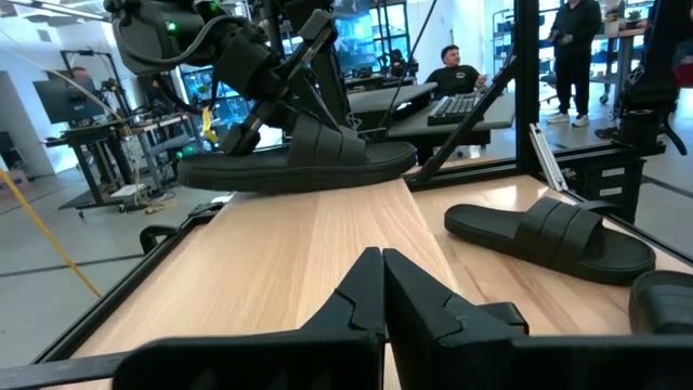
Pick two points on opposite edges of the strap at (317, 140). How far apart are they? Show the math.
Actual size ≈ 7.8 cm
Edges: (291, 140), (362, 140)
Apparent size = 362 − 291 = 71 px
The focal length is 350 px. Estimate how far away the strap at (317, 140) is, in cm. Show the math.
Distance from the camera = focal length × actual size ÷ apparent size = 350 × 7.8 ÷ 71 = 38.5 cm
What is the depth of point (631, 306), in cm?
31.4
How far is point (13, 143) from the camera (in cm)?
478.0
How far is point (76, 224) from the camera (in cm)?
366.2
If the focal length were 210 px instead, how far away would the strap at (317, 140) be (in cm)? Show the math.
Distance from the camera = focal length × actual size ÷ apparent size = 210 × 7.8 ÷ 71 = 23.1 cm
